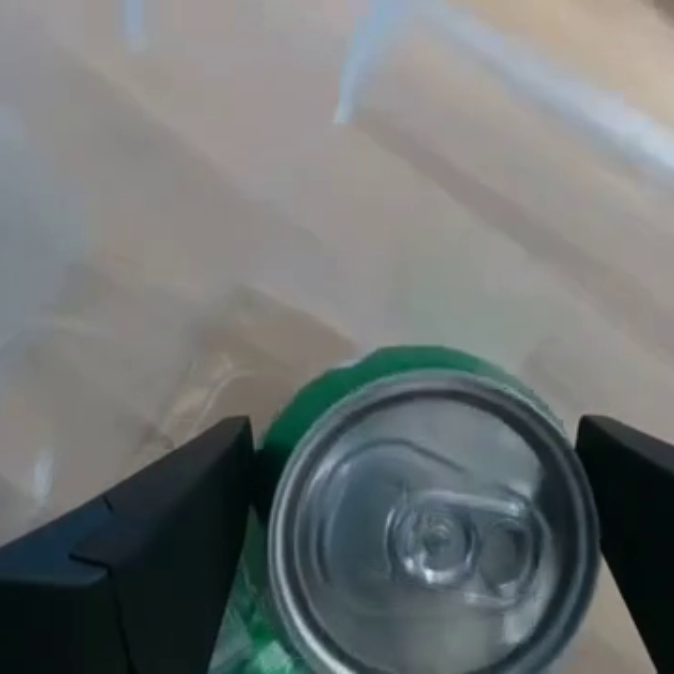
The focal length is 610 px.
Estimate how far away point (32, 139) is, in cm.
19.4
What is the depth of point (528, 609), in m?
0.093
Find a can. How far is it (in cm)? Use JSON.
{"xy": [431, 513], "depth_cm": 9.3}
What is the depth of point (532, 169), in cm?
21.4
